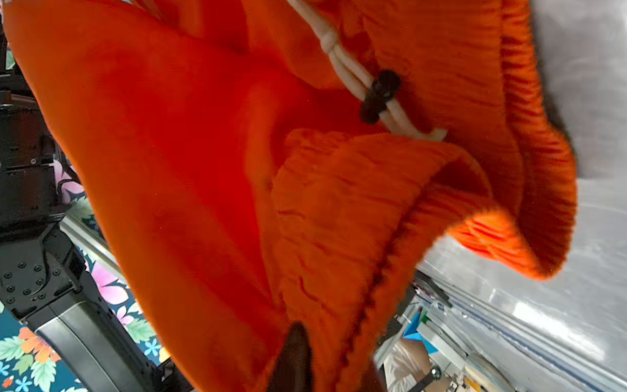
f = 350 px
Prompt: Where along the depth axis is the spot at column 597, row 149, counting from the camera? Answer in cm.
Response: About 10.3 cm.

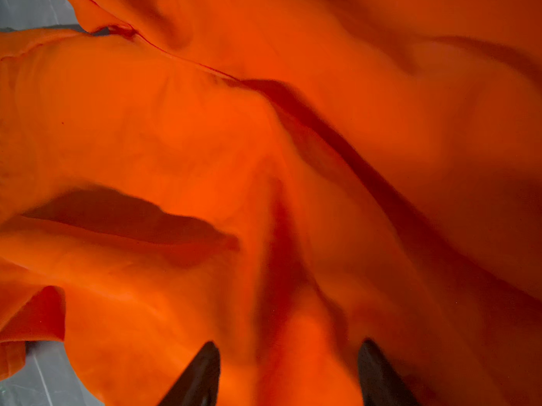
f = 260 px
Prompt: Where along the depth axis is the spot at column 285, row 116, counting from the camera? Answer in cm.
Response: About 11.5 cm.

